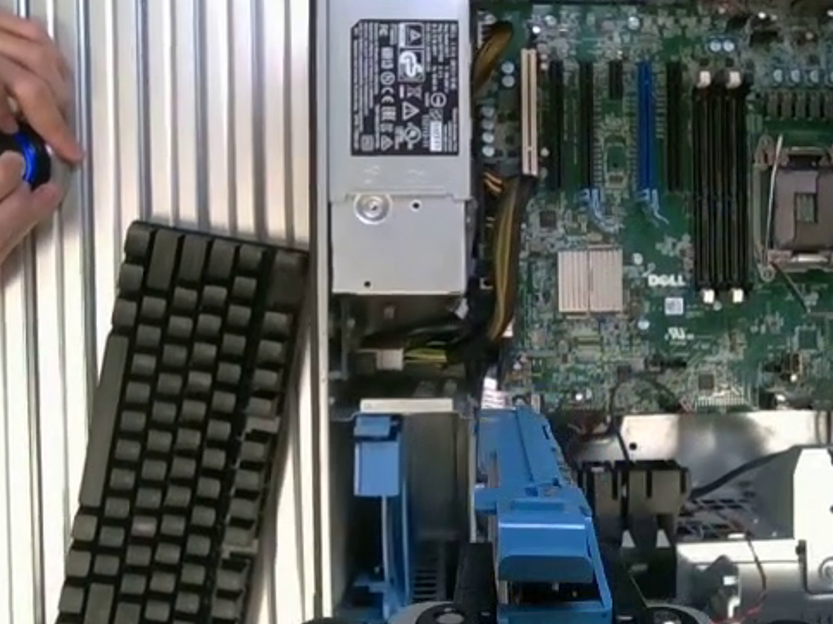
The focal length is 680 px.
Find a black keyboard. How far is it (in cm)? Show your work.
Location: (187, 428)
Opposite edges: (86, 463), (269, 496)
Apparent span = √((269 − 86)² + (496 − 463)²) = 186 px
Real span ≈ 12.2 cm
Depth = focal length × real span ÷ apparent span = 680 × 12.2 ÷ 186 = 44.6 cm
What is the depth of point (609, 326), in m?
0.472
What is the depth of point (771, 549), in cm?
39.1
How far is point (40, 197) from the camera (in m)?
0.456
